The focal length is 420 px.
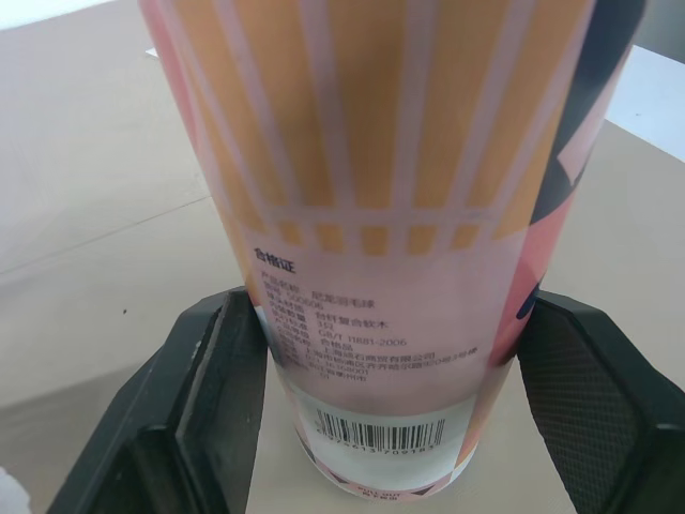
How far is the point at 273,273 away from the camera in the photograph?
2.40 inches

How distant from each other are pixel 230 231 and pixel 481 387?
2.03 inches

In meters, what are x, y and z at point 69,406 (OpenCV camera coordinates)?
(-0.081, 0.043, 0.123)

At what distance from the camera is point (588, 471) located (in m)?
0.066

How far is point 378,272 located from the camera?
5.5cm

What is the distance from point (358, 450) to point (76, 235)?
16.0 centimetres

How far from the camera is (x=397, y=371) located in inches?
2.56

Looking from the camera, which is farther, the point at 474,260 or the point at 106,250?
the point at 106,250

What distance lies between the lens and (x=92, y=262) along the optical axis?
0.166m

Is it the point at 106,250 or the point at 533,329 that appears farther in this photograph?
the point at 106,250

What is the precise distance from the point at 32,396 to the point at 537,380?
142mm

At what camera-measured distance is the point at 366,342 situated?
0.062 metres

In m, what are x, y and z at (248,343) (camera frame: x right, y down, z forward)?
(-0.017, 0.015, 0.077)

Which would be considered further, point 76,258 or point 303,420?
point 76,258

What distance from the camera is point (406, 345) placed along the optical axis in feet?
0.203

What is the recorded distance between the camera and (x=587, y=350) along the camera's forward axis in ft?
0.216

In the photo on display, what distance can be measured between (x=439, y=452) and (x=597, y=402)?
0.033 m

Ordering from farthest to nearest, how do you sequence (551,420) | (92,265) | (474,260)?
(92,265) > (551,420) > (474,260)

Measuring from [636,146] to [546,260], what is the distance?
153 mm

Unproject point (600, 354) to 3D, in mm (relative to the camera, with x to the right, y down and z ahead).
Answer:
(40, 15, 64)

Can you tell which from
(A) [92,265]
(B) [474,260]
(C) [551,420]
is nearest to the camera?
(B) [474,260]

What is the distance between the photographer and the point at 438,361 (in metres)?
0.065

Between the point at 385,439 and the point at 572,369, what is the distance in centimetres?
3.5
